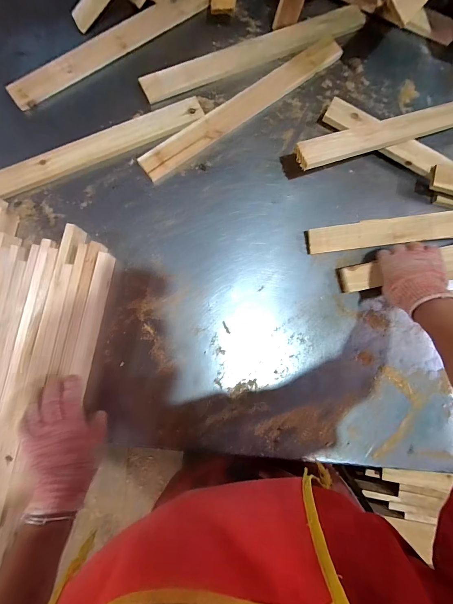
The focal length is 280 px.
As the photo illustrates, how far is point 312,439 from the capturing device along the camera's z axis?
21.06 inches

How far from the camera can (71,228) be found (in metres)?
0.500

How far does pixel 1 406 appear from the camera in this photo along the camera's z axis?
0.463 meters

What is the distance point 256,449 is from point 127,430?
0.239 metres

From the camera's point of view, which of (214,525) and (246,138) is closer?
(214,525)

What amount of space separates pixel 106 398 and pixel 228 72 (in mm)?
697

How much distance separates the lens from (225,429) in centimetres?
52.1

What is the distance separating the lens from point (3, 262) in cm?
48.2

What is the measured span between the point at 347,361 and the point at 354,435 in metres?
0.141

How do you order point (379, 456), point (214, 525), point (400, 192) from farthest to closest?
point (400, 192) → point (379, 456) → point (214, 525)

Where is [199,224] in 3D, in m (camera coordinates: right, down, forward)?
(-0.054, -0.157, 0.569)

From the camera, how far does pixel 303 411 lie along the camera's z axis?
1.768ft

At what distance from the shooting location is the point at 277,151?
59.2 cm

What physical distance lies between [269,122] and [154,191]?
0.936ft

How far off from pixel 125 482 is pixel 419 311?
1312 mm

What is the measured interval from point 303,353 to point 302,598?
0.407 metres

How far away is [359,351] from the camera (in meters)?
0.561

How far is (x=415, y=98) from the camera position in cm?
63.0

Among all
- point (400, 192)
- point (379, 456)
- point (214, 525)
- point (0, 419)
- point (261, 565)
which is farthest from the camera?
point (400, 192)

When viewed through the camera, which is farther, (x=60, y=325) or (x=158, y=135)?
(x=158, y=135)

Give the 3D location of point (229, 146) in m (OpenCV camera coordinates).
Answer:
(0.007, -0.320, 0.580)

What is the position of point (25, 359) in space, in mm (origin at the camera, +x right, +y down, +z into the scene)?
(-336, 96, 468)

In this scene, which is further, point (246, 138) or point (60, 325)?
point (246, 138)
